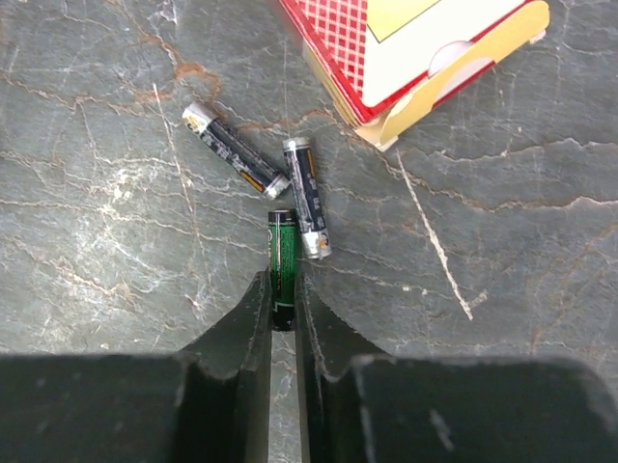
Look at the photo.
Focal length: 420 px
Prompt: The point at <335, 56> is how far from the camera? I need it in mm. No need to be exact. Answer in JSON.
Response: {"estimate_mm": 127}

Prompt: What's the distance from my viewpoint to the point at <224, 170>? I need it in mm. No need to be exact. Answer in JSON.
Response: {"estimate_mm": 148}

Prompt: How far is the point at <472, 263> from me, looking through this camera? I need it in mm. No need to be exact. Answer in JSON.
Response: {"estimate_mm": 158}

Prompt: Let me know the depth of the point at <85, 216>. I need it in mm. No need to be exact. Answer in JSON.
Response: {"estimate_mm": 147}

Prompt: Work out how far the point at <365, 292> is from the point at <490, 96>. I need it in mm. No need to be exact. Answer in JSON.
Response: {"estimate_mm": 83}

